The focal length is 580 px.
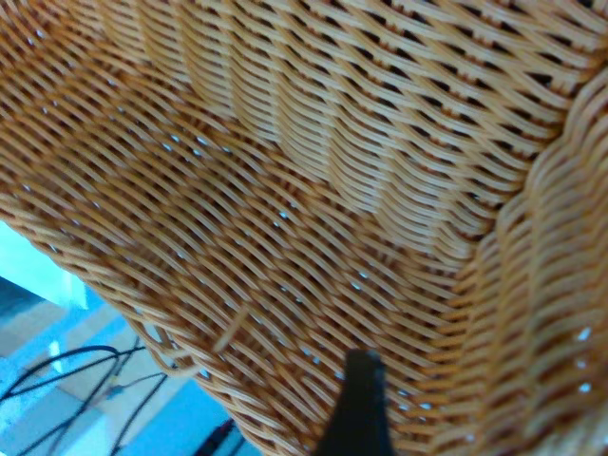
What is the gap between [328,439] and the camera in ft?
0.304
